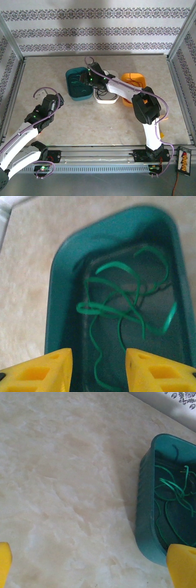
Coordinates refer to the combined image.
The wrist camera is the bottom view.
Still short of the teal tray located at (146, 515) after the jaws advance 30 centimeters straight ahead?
no
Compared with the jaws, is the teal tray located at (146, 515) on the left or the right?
Right, that's it.
